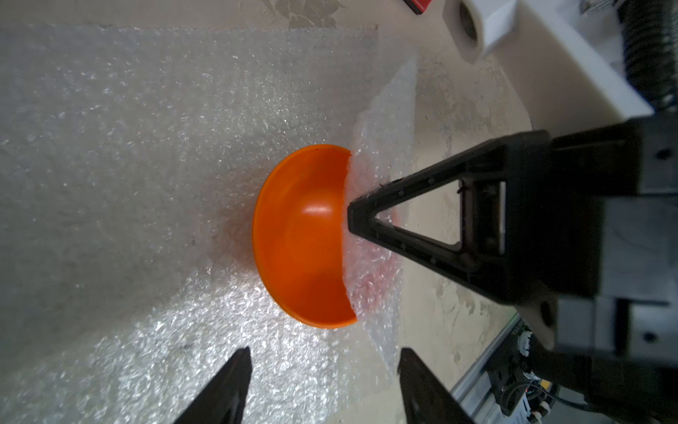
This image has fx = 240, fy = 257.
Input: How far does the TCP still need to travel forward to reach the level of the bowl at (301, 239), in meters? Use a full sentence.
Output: The forward offset of the bowl at (301, 239) from the gripper's fingertips along the gripper's axis is 0.087 meters.
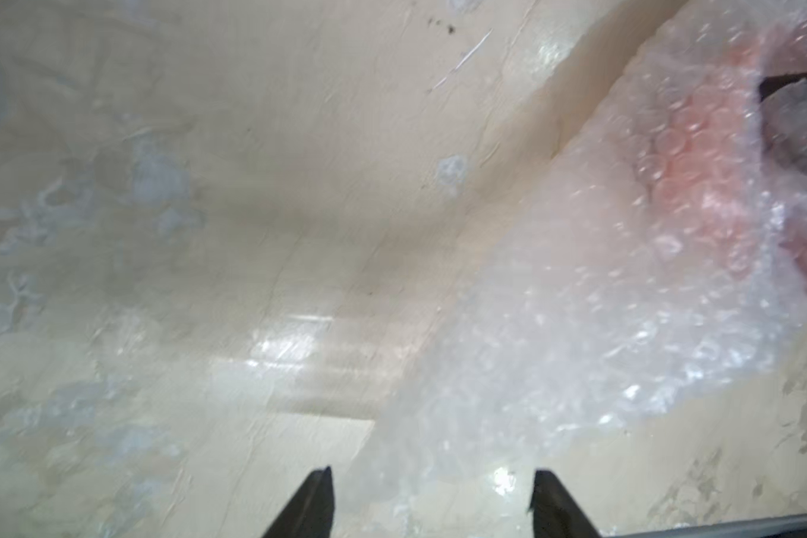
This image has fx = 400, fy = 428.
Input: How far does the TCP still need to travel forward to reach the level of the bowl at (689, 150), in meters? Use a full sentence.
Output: The forward offset of the bowl at (689, 150) from the gripper's fingertips along the gripper's axis is 0.086 meters.
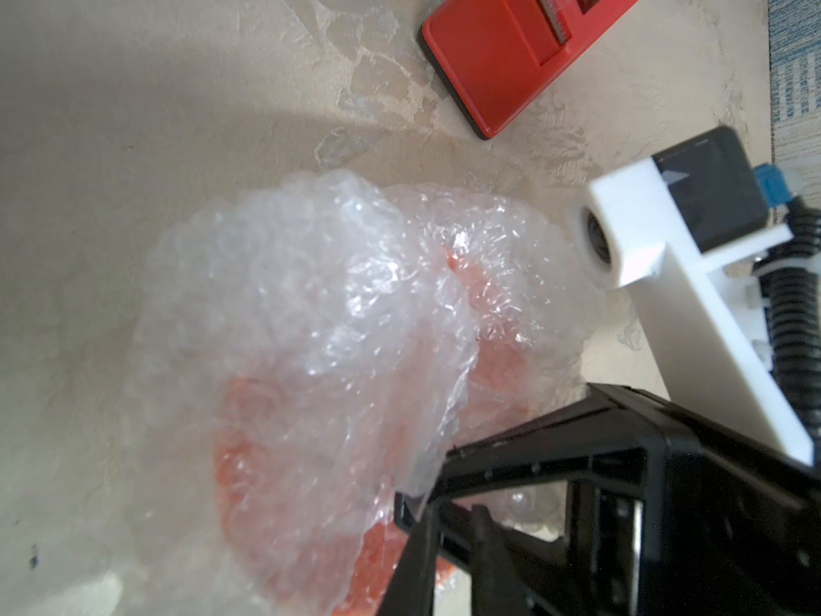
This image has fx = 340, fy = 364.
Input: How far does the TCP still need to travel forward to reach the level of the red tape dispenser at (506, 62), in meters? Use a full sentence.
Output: The forward offset of the red tape dispenser at (506, 62) from the gripper's fingertips along the gripper's axis is 0.131 meters.
